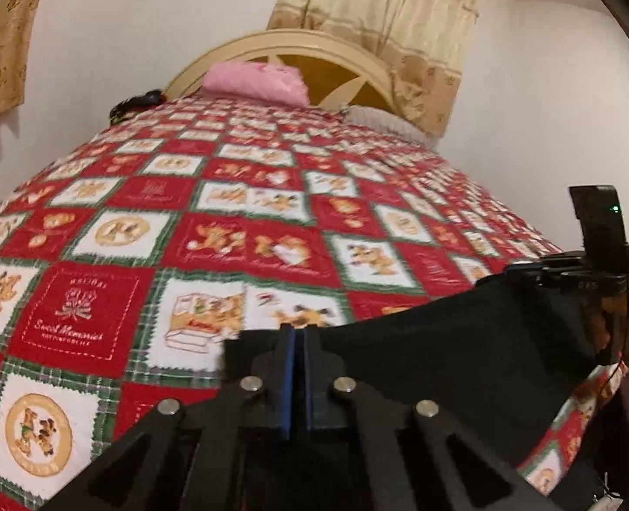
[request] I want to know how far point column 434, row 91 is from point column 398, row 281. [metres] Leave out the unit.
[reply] 2.02
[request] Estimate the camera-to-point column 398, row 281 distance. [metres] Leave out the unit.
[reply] 0.26
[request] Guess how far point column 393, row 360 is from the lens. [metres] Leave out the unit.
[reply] 0.15
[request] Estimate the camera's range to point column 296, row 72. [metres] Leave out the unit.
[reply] 1.34
